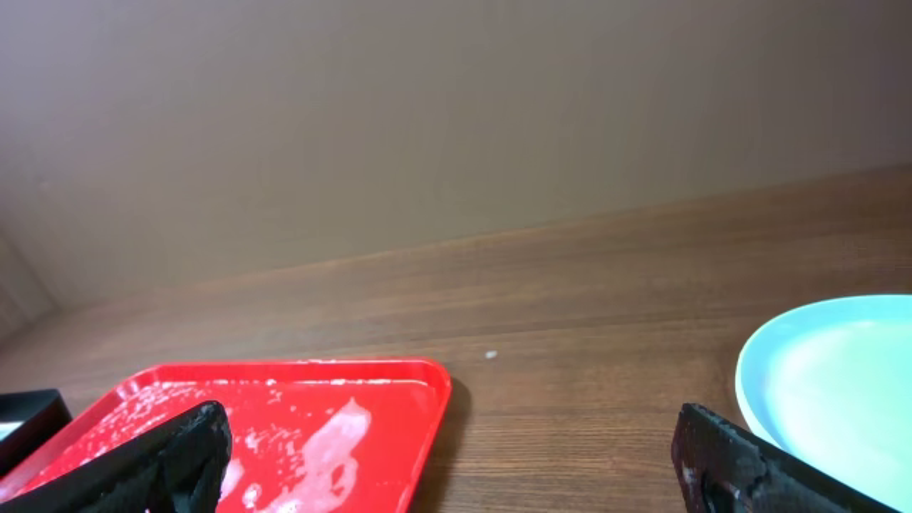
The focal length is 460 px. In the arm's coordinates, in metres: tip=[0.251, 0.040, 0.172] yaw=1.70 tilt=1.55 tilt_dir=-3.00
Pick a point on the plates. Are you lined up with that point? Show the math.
Plates: at (841, 385)
Spot straight below the gripper: below the picture
Offset right in the picture: about 0.197 m
Offset up in the picture: about 0.151 m
Picture right, in the arm's axes = (cos(yaw), sin(yaw)) = (cos(1.70), sin(1.70)) = (-0.129, 0.992)
Picture up, in the arm's axes = (-sin(yaw), cos(yaw)) = (-0.992, -0.129)
Move = offset right * picture right + offset up * picture up = 0.197 * (-0.129, 0.992) + 0.151 * (-0.992, -0.129) = (-0.175, 0.176) m
Target = tip + move = (0.251, 0.040) + (-0.175, 0.176) = (0.076, 0.216) m
Length of the move = sqrt((-0.175)^2 + 0.176^2) = 0.248 m
Lined up (within 0.02 m)? 0.248 >= 0.02, so no
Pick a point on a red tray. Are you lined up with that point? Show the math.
Red tray: at (287, 406)
Spot straight below the gripper: below the picture
Offset right in the picture: about -0.205 m
Offset up in the picture: about 0.240 m
Picture right, in the arm's axes = (cos(yaw), sin(yaw)) = (cos(1.70), sin(1.70)) = (-0.129, 0.992)
Picture up, in the arm's axes = (-sin(yaw), cos(yaw)) = (-0.992, -0.129)
Move = offset right * picture right + offset up * picture up = -0.205 * (-0.129, 0.992) + 0.240 * (-0.992, -0.129) = (-0.212, -0.234) m
Target = tip + move = (0.251, 0.040) + (-0.212, -0.234) = (0.039, -0.194) m
Length of the move = sqrt((-0.212)^2 + (-0.234)^2) = 0.316 m
Lined up (within 0.02 m)? 0.316 >= 0.02, so no
